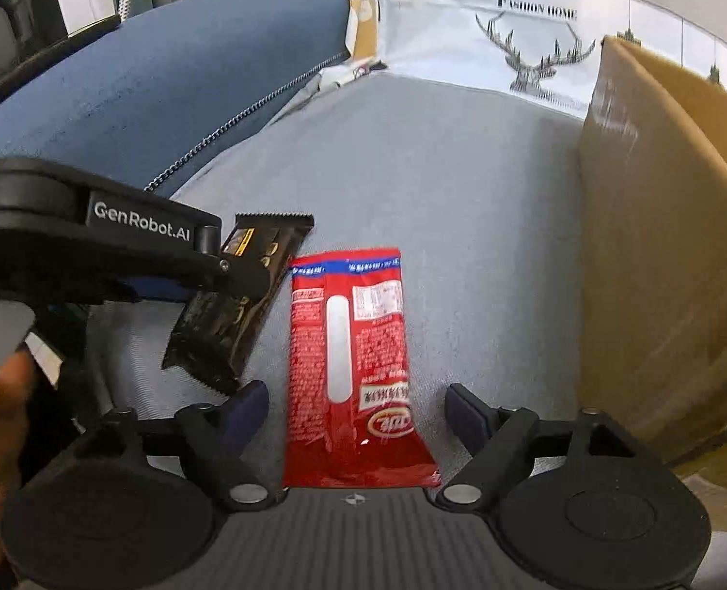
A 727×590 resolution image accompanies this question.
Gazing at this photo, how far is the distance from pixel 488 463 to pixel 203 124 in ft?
1.045

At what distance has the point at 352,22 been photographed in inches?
15.97

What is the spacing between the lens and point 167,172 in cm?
24.6

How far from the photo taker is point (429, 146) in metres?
0.310

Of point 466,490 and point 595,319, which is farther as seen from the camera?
point 595,319

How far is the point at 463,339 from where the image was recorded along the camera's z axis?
191 millimetres

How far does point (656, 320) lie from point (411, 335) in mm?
125

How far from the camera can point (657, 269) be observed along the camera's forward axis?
10.5 cm

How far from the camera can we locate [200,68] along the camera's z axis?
24.1 centimetres

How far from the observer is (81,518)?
0.037 m

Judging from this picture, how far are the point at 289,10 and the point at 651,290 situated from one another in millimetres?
439

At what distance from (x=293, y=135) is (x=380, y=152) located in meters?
0.098

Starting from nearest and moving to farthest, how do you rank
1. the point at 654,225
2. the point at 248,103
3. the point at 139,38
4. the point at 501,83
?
the point at 654,225 → the point at 139,38 → the point at 248,103 → the point at 501,83

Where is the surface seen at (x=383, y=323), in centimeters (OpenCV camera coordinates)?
(0.9, 1.4, 17.5)

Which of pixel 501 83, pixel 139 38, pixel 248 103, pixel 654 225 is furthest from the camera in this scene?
pixel 501 83

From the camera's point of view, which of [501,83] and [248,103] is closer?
[248,103]

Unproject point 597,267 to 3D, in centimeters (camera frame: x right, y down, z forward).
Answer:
(14.1, -1.8, 18.5)

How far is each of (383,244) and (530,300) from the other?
0.100 m

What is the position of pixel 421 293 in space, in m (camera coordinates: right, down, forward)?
(0.034, -0.001, 0.210)

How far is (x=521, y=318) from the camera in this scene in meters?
0.197

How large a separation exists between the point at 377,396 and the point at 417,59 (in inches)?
21.17

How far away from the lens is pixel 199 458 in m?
0.065

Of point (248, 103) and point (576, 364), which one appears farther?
point (248, 103)
